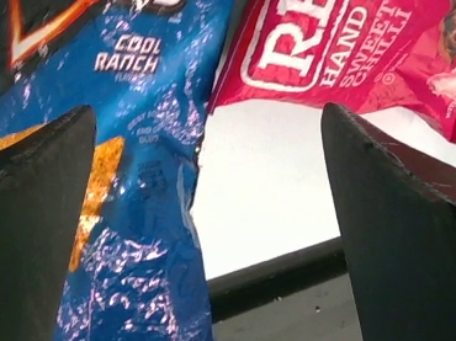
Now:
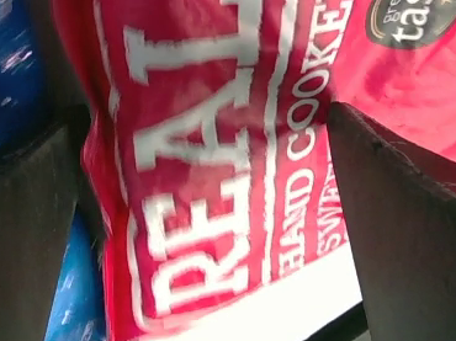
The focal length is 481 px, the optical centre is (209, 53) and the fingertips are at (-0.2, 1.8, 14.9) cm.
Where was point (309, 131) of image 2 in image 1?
out of view
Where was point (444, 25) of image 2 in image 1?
out of view
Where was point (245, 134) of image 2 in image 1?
out of view
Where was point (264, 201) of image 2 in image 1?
[338, 12]
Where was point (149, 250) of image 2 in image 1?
[277, 8]
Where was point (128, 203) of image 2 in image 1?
out of view
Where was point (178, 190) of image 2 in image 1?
out of view
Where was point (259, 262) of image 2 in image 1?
[318, 59]
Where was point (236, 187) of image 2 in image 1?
out of view
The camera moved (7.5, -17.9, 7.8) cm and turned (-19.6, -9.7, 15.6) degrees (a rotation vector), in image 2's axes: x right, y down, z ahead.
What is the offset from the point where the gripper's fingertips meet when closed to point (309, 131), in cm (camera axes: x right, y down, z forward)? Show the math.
In image 1: out of view, so can't triangulate
Depth ≈ 13.8 cm
Right of the camera = (x - centre x) × depth / focal length = (309 - 209) × 13.8 / 481 = 2.9 cm
Down from the camera = (y - centre y) × depth / focal length = (131 - 53) × 13.8 / 481 = 2.2 cm
From the fingertips = (right, down, depth) - fingertips = (2.9, 2.2, 13.8) - (-0.2, 1.8, 14.9) = (3.1, 0.4, -1.1) cm
Between the fingers? maybe
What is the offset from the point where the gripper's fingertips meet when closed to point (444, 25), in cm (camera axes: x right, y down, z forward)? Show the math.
In image 1: out of view, so can't triangulate
Depth ≈ 13.7 cm
Right of the camera = (x - centre x) × depth / focal length = (444 - 209) × 13.7 / 481 = 6.7 cm
Down from the camera = (y - centre y) × depth / focal length = (25 - 53) × 13.7 / 481 = -0.8 cm
From the fingertips = (right, down, depth) - fingertips = (6.7, -0.8, 13.7) - (-0.2, 1.8, 14.9) = (6.9, -2.6, -1.2) cm
Between the fingers? no
